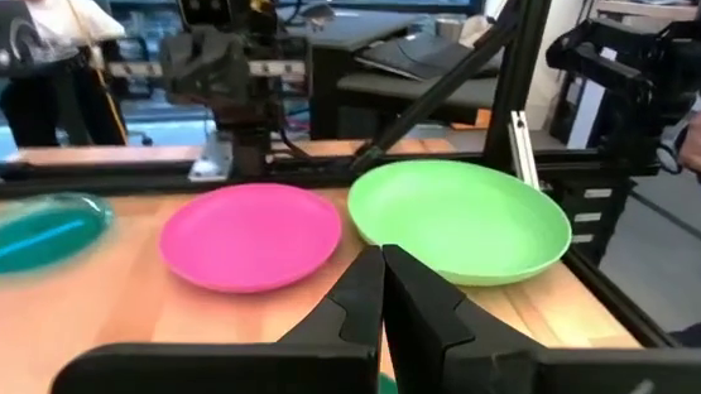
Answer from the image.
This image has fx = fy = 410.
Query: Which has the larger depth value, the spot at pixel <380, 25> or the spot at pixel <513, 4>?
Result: The spot at pixel <380, 25>
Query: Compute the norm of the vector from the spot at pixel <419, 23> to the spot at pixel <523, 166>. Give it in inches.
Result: Roughly 32 in
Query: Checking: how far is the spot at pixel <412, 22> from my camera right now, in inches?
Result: Roughly 46 in
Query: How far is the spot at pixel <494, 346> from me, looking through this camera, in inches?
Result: Roughly 2 in
